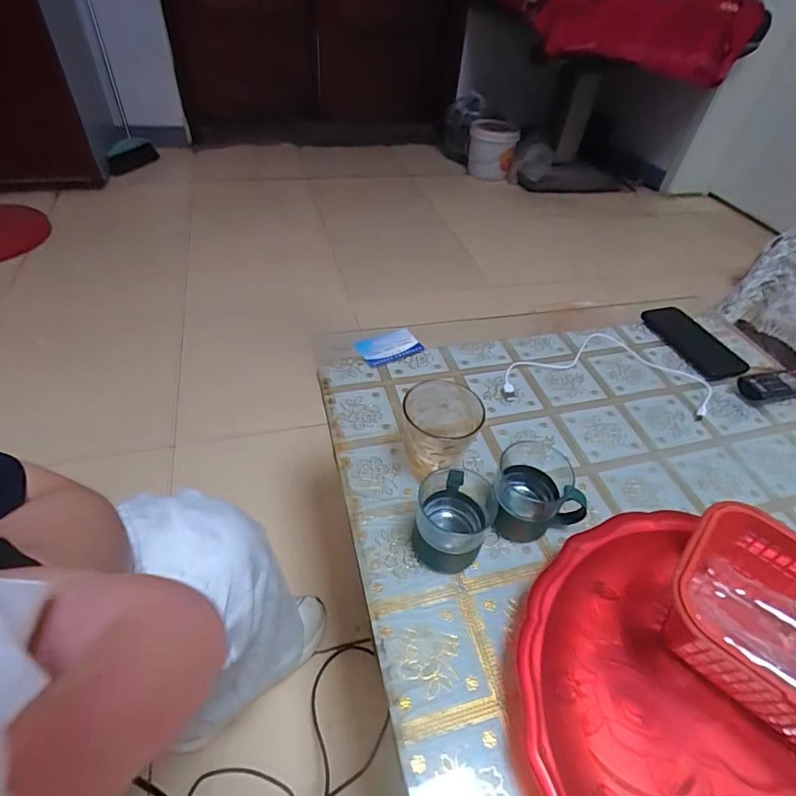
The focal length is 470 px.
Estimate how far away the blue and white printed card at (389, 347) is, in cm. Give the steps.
Edge pixels: (359, 355), (416, 338)
Physical span ≈ 8.8 cm
Span in pixels = √((416 - 359)² + (355 - 338)²) = 59 px
Distance from the camera = focal length · physical span / span in pixels = 470 · 8.8 / 59 = 70.1 cm
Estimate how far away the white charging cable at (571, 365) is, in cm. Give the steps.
Edge pixels: (506, 367), (713, 391)
Physical span ≈ 30.5 cm
Span in pixels = √((713 - 506)² + (391 - 367)²) = 208 px
Distance from the camera = focal length · physical span / span in pixels = 470 · 30.5 / 208 = 68.9 cm
